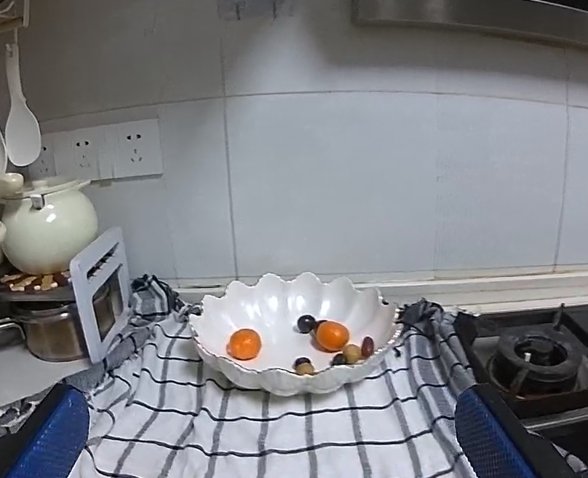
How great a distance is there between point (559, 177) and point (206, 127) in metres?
0.619

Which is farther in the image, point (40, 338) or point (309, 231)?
point (309, 231)

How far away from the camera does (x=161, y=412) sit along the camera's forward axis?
19.50 inches

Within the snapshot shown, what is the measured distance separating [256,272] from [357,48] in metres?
0.401

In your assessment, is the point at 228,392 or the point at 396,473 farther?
the point at 228,392

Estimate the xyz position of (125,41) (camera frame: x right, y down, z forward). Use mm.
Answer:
(-264, -318, 629)

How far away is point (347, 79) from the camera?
0.655 metres

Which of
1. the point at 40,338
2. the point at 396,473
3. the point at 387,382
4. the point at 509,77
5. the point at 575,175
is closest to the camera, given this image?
the point at 396,473

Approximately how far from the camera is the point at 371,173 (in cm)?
70.0

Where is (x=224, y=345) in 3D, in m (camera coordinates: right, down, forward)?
(-0.097, 0.150, 0.611)

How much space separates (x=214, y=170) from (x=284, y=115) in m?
0.141

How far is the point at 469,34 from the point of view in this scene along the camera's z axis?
2.064 ft

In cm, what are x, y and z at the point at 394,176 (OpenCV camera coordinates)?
(16.1, -10.0, 70.2)

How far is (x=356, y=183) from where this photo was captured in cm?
70.6

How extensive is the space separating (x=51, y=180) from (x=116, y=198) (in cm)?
12.0

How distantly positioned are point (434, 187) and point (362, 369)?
1.141ft

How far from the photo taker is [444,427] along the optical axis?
43.7cm

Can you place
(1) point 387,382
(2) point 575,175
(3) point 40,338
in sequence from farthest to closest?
(2) point 575,175
(3) point 40,338
(1) point 387,382

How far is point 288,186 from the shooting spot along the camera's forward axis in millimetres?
706

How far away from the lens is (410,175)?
701 mm

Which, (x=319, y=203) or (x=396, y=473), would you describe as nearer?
(x=396, y=473)

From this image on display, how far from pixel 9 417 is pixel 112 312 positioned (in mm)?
264

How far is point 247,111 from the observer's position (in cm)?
67.0
